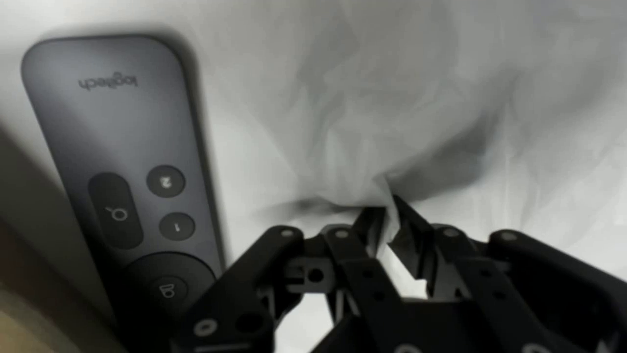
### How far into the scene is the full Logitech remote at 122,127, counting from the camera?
0.119 m

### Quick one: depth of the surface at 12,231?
0.131 m

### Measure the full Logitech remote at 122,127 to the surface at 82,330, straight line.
0.074 m

